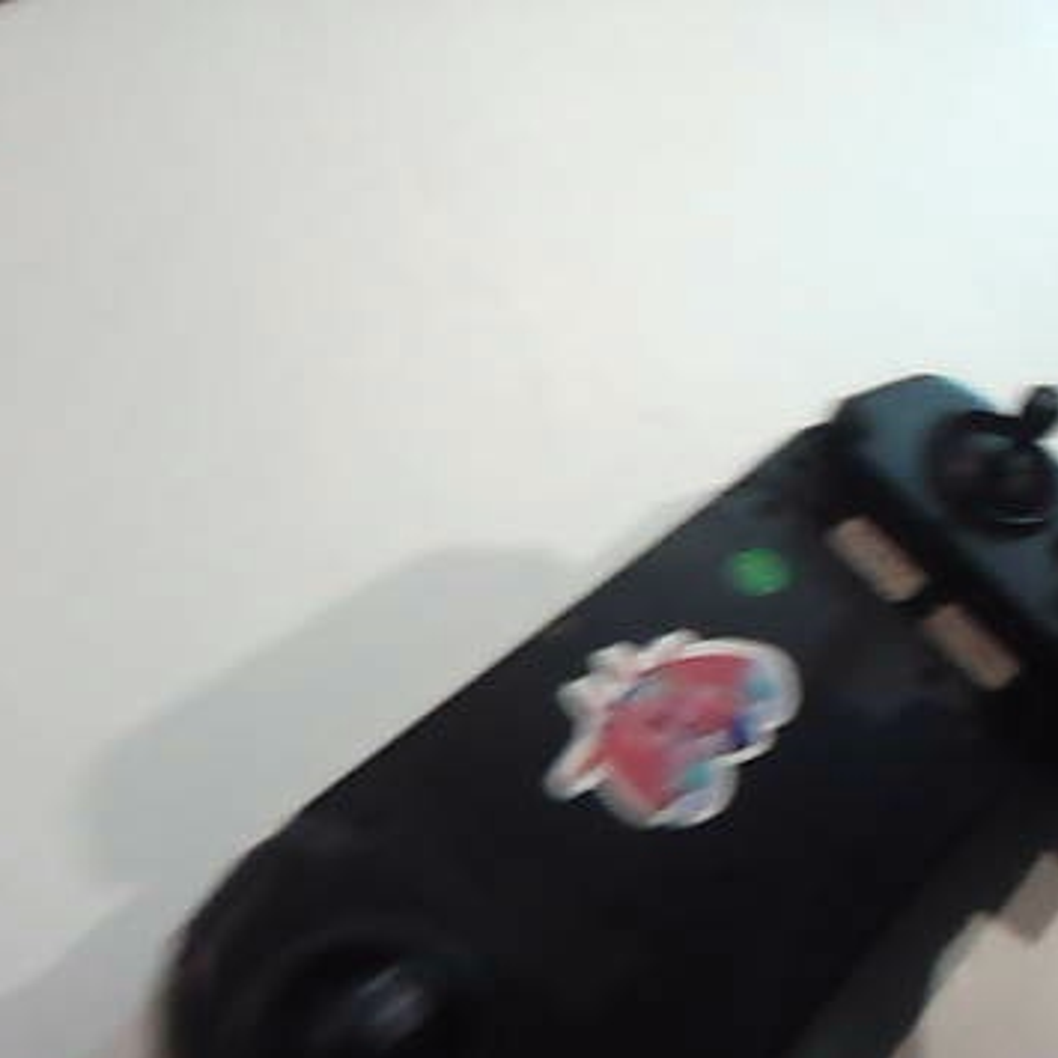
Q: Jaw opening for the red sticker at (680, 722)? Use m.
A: 0.04 metres
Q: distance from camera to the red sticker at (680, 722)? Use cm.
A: 24 centimetres
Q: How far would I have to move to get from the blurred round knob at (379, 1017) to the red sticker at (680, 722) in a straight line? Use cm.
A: 8 centimetres
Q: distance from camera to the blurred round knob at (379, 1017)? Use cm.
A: 18 centimetres
